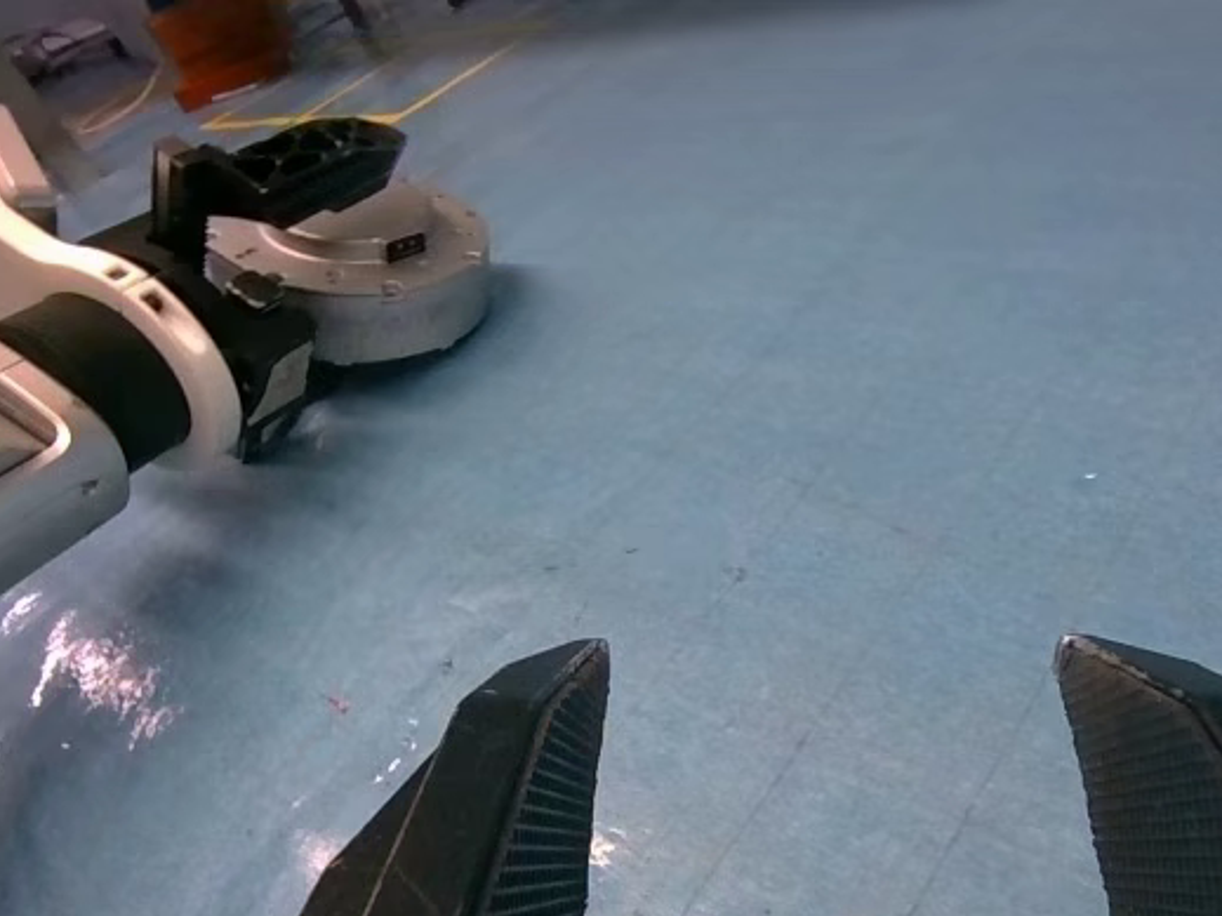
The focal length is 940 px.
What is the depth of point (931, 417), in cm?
22.5
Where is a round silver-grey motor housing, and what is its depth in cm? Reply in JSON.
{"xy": [387, 271], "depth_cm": 30.0}
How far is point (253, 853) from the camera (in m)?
0.192
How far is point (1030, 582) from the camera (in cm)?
18.1
